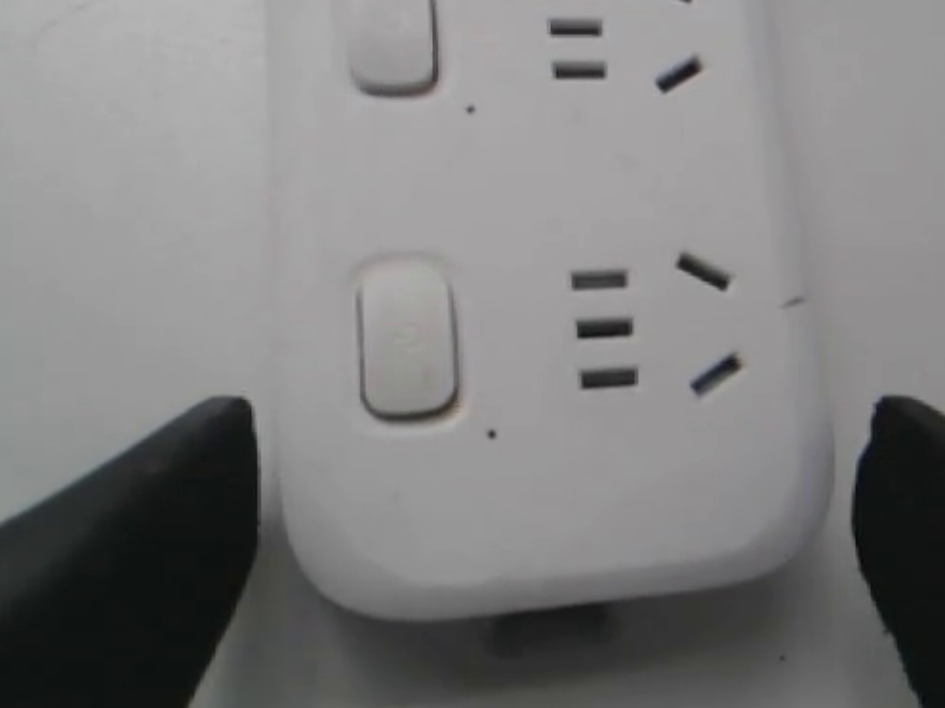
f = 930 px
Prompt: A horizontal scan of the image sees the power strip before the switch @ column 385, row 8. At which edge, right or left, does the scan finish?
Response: left

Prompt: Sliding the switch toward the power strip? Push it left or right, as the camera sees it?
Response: right

